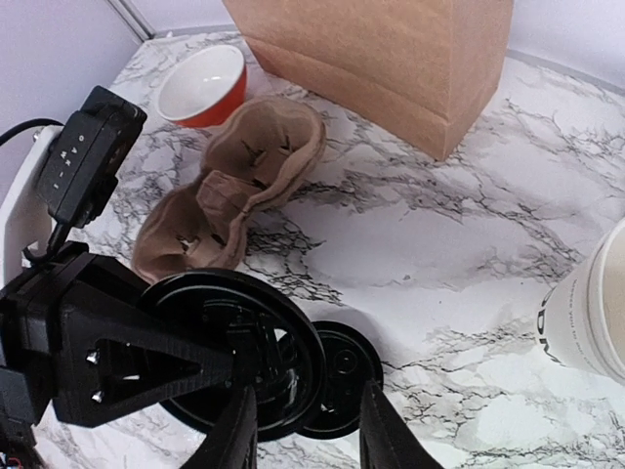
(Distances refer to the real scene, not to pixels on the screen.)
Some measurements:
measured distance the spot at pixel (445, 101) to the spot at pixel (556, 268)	16 centimeters.
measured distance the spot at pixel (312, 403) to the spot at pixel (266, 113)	26 centimeters.
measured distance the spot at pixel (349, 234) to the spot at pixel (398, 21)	18 centimeters.
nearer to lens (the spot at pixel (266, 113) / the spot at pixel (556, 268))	The spot at pixel (556, 268).
